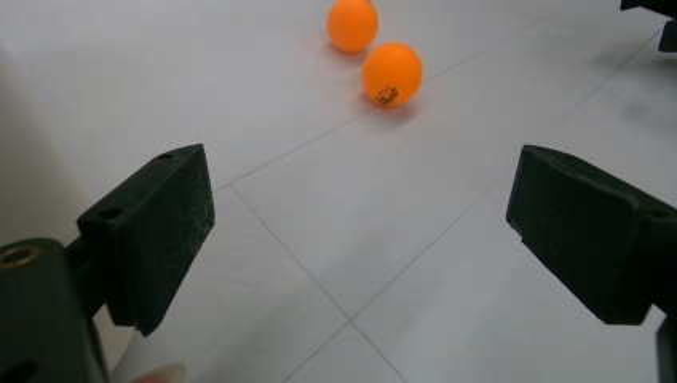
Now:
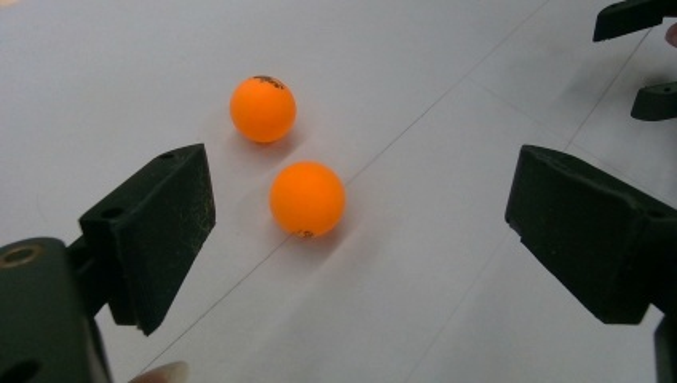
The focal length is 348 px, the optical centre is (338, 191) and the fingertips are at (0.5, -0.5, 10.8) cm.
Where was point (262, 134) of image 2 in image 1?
[351, 43]
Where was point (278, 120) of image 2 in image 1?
[365, 30]
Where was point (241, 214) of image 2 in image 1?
[331, 93]
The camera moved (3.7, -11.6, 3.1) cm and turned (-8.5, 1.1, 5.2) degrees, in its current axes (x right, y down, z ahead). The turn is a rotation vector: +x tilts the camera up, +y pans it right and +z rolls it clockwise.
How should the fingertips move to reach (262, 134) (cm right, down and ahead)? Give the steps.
In image 1: (351, 43)
Lens distortion: small
With the camera's turn undone = (351, 43) rotated by (8.5, -1.1, -5.2) degrees = (328, -23)
Disparity in y = -23 - 134 = -157 px
Pixels from centre = -23 - 191 = -214 px
Depth = (focal length · move down - pixels from centre · move ahead) / disparity = (348 · (-11.6) - (-214) · 3.1) / (-157) = (-4036.8 - (-663.4)) / (-157) = -3373.4 / (-157) = 21.5 cm
Right of the camera = (x - centre x) · depth / focal length = (262 - 338) · 21.5 / 348 = -4.7 cm
Down from the camera = (y - centre y) · depth / focal length = (134 - 191) · 21.5 / 348 = -3.5 cm
Offset = (right, down, depth) - fingertips = (-4.7, -3.5, 21.5) - (0.5, -0.5, 10.8) = (-5.2, -3.0, 10.7) cm
Between the fingers? no
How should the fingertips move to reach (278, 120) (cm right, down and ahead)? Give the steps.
In image 1: (365, 30)
Lens distortion: small
With the camera's turn undone = (365, 30) rotated by (8.5, -1.1, -5.2) degrees = (342, -39)
Disparity in y = -39 - 120 = -159 px
Pixels from centre = -39 - 191 = -230 px
Depth = (focal length · move down - pixels from centre · move ahead) / disparity = (348 · (-11.6) - (-230) · 3.1) / (-159) = (-4036.8 - (-713)) / (-159) = -3323.8 / (-159) = 20.9 cm
Right of the camera = (x - centre x) · depth / focal length = (278 - 338) · 20.9 / 348 = -3.6 cm
Down from the camera = (y - centre y) · depth / focal length = (120 - 191) · 20.9 / 348 = -4.3 cm
Offset = (right, down, depth) - fingertips = (-3.6, -4.3, 20.9) - (0.5, -0.5, 10.8) = (-4.1, -3.8, 10.1) cm
Between the fingers? no
